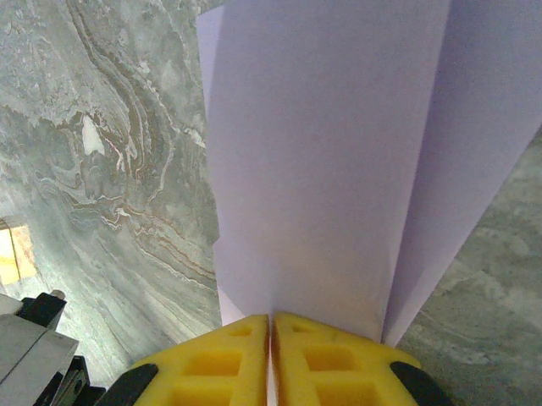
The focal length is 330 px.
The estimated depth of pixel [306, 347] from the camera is 7.0 centimeters.
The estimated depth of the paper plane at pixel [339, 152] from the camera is 6.9 centimeters.
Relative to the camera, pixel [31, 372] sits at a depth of 8.5 centimeters.
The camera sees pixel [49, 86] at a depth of 16.7 centimeters.
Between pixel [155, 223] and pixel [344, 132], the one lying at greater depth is pixel [155, 223].
